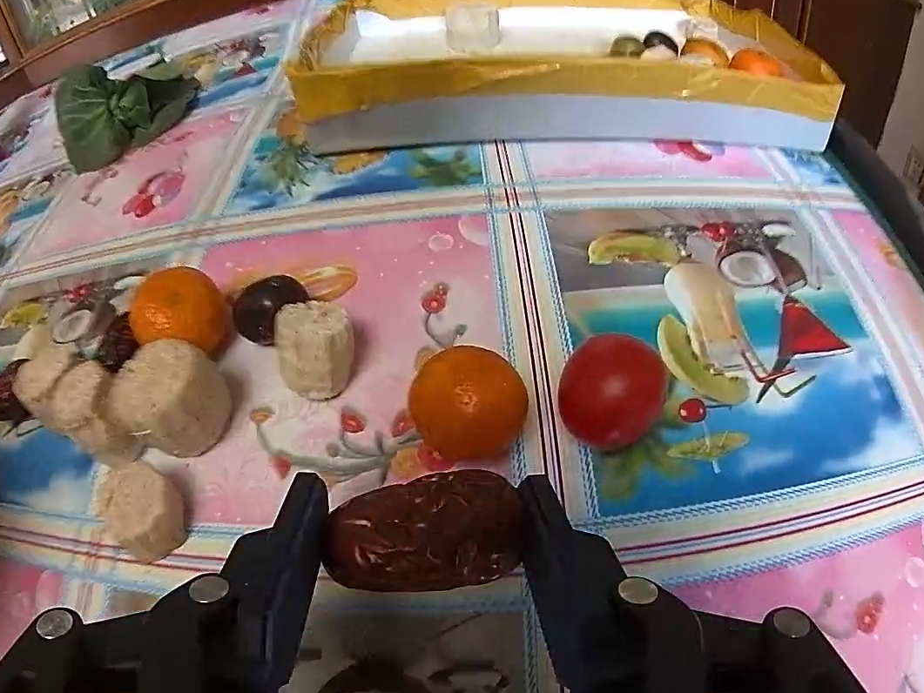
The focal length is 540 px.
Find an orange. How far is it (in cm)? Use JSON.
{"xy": [467, 402], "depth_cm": 13.1}
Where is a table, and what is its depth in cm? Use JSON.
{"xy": [731, 166], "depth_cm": 21.8}
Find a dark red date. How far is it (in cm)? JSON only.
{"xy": [427, 532], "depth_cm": 10.2}
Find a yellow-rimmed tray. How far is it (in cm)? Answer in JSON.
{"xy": [556, 90], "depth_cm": 21.5}
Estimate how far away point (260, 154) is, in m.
0.27
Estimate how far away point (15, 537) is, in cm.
14.8
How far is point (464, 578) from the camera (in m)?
0.10
